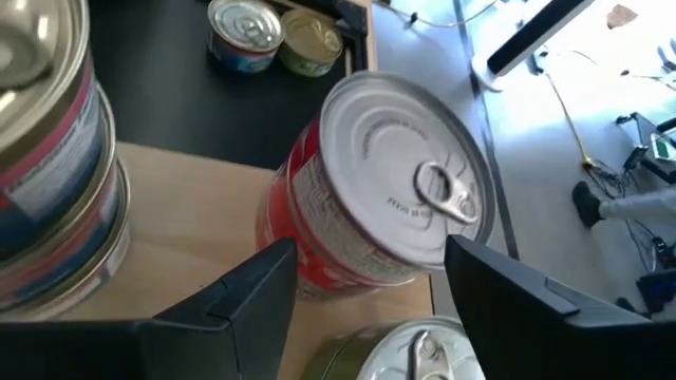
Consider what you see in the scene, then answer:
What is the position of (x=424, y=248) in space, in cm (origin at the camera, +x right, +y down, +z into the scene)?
(2.9, 2.1, 12.3)

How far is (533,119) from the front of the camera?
2.304 m

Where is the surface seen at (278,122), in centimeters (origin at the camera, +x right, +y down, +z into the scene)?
(-7.7, -7.9, 40.5)

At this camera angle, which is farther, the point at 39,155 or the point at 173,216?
the point at 173,216

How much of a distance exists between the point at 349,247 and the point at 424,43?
89.14 inches

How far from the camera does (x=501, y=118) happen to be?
214.4 cm

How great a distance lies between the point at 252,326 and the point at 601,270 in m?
2.442

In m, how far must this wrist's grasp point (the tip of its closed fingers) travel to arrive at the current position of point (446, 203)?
0.042

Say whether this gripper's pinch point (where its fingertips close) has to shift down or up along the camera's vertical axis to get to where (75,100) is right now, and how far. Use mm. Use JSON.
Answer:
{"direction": "up", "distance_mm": 37}

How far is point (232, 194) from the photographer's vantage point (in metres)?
0.201

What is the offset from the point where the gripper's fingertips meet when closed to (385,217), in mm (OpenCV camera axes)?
(4, -9, 11)

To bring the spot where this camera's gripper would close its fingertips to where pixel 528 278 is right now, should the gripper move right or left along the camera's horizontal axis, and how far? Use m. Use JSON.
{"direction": "right", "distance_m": 0.030}

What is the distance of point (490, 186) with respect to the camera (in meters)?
0.153

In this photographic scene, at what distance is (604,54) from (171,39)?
13.574 ft

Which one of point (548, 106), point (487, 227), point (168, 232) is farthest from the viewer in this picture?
point (548, 106)

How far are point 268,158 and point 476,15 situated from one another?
275.3 cm

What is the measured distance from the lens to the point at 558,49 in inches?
114.70

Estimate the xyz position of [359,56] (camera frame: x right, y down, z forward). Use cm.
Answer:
(2.3, -19.4, 49.7)

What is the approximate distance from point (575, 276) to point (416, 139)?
2.131 m

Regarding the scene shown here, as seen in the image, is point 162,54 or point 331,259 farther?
point 162,54

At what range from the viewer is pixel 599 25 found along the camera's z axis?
3531 mm

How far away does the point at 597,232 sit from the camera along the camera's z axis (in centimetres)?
207.8

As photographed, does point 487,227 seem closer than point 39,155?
No

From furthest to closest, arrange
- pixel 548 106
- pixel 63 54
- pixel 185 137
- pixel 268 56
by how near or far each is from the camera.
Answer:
pixel 548 106 → pixel 268 56 → pixel 185 137 → pixel 63 54

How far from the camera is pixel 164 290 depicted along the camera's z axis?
166 millimetres

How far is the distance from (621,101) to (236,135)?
12.298ft

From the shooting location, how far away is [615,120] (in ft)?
9.184
